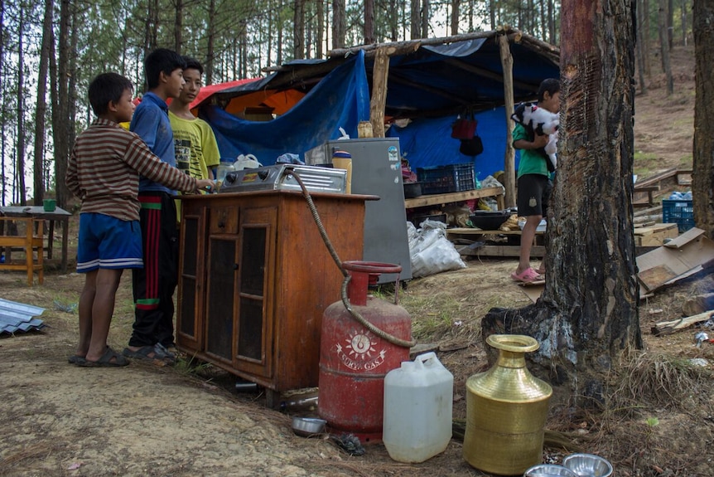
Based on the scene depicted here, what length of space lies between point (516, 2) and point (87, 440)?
1275 inches

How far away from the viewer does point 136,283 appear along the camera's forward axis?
3.67m

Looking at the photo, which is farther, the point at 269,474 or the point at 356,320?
the point at 356,320

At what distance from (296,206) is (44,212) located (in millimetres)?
7621

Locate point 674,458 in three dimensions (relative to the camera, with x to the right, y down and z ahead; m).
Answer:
(1.29, 0.89, 2.30)

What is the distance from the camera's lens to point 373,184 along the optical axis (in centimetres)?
567

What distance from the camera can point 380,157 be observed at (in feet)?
18.6

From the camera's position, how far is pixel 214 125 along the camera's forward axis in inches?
401

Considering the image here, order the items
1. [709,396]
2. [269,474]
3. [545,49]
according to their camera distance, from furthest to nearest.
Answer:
1. [545,49]
2. [709,396]
3. [269,474]

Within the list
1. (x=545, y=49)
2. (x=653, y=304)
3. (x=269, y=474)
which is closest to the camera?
(x=269, y=474)

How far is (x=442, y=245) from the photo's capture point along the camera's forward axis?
6.44 metres

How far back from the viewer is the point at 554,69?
9539 mm

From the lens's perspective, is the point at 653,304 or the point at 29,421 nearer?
the point at 29,421

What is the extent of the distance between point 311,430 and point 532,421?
98 cm

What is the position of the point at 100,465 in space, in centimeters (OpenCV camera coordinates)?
(-96, 85, 212)

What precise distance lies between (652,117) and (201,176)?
24229 millimetres

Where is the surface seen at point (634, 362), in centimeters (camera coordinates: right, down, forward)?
(134, 60, 273)

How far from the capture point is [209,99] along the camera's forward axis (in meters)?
10.1

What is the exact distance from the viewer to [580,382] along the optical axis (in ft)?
9.03

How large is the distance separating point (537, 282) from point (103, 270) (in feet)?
9.20

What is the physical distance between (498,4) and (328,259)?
2656 cm

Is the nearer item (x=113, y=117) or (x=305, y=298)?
(x=305, y=298)

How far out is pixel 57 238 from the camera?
17812mm
